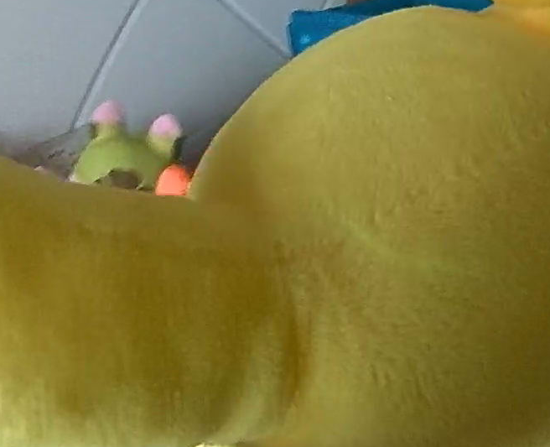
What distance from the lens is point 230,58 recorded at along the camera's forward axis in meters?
1.03

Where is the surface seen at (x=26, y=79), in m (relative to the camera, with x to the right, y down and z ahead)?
(-0.421, -0.213, 0.762)

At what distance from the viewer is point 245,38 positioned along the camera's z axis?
103.4cm

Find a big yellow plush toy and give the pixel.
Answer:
[407, 267]

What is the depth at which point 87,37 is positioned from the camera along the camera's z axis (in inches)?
31.88

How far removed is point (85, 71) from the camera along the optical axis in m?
0.83

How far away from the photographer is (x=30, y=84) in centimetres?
76.8

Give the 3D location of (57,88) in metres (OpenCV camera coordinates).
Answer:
(-0.379, -0.208, 0.804)

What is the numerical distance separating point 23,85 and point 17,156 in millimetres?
114

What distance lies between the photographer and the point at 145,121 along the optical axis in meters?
0.94

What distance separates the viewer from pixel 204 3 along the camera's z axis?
3.081ft

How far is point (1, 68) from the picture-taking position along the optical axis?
724mm
